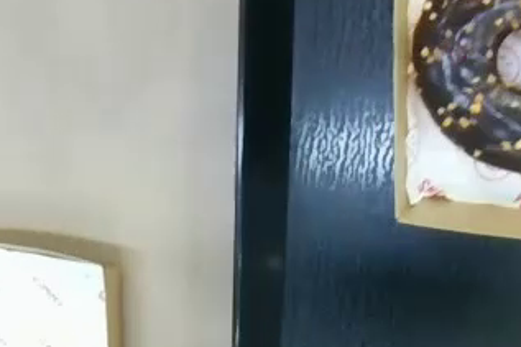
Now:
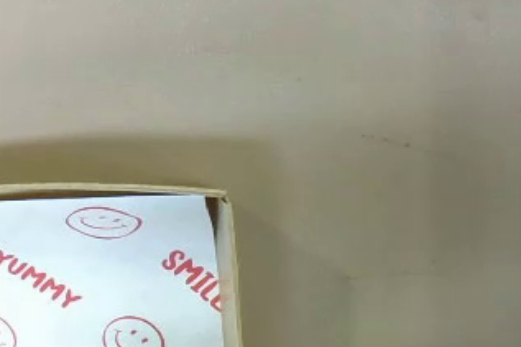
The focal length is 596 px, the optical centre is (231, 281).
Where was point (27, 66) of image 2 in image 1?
[44, 195]
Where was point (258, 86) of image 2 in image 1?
[123, 223]
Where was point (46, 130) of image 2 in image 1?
[47, 223]
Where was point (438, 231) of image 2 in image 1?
[188, 298]
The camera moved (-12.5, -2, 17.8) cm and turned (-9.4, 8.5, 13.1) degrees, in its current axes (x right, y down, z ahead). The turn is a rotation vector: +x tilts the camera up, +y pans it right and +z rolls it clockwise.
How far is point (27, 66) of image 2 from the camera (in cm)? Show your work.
Same point in image 1: (44, 195)
Lens distortion: too large to triangulate
Depth ≈ 13.2 cm
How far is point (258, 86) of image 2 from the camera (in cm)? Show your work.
Same point in image 1: (123, 223)
Lens distortion: too large to triangulate
Depth ≈ 12.9 cm
